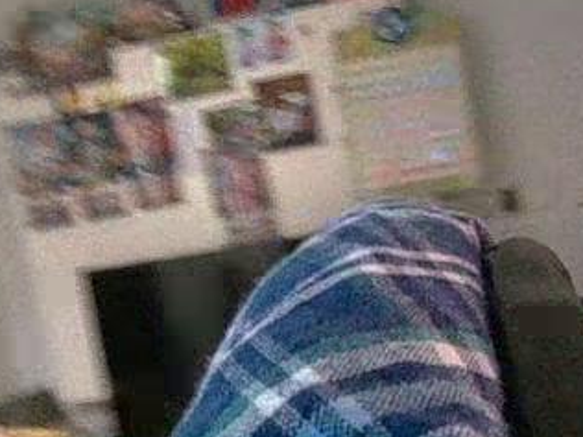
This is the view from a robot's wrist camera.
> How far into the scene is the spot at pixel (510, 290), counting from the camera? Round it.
3 in.
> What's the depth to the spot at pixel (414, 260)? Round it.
3 in.
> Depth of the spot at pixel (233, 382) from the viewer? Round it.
3 in.
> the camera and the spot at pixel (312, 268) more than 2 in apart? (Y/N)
Y.
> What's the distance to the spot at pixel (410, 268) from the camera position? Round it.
3 in.
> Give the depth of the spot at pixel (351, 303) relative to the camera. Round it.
3 in.
